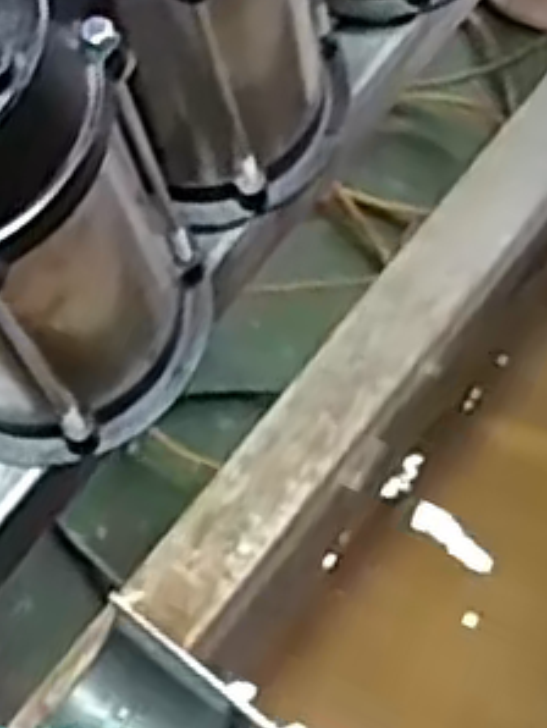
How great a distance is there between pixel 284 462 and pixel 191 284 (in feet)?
0.31

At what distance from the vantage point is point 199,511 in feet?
2.10

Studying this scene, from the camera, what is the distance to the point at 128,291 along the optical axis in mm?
654

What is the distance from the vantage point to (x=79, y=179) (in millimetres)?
484

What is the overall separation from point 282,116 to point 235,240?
68 millimetres

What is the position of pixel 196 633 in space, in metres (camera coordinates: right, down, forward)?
(-0.033, 0.115, 0.629)

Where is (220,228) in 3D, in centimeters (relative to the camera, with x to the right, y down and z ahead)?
(-2.5, -6.6, 67.9)

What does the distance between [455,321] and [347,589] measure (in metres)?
0.20

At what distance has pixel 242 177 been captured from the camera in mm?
660

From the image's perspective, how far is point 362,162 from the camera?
5.133ft

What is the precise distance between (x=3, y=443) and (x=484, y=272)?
0.783 feet

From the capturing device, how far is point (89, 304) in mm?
647

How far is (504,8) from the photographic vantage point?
1.54 m

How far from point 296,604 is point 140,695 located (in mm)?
218

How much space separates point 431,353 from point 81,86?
0.853 feet

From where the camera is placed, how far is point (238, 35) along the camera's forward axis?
24.57 inches

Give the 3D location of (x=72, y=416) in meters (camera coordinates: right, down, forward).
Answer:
(-0.086, 0.022, 0.618)

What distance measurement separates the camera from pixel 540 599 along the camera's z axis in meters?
0.79
